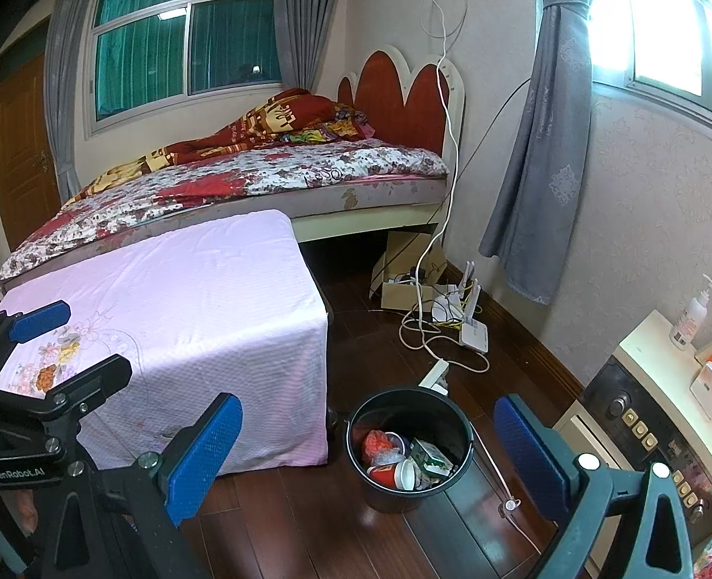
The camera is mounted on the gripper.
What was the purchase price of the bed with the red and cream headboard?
The purchase price of the bed cannot be determined from the photograph.
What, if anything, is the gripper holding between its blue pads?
Nothing
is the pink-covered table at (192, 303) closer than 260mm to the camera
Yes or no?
no
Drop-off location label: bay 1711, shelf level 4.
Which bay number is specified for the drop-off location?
Bay 1711
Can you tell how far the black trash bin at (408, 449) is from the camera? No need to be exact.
Close to 608mm.
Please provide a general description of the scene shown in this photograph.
The photograph shows a bedroom with a dark wooden floor, a bed with floral bedding, and a surface draped in a pale pink cloth. A black bin containing discarded items stands on the floor, near white cables and networking equipment. Robotic gripper parts with blue pads are visible in the foreground, and grey curtains hang beside the windows.
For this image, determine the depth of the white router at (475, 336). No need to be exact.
Depth: 1011mm.
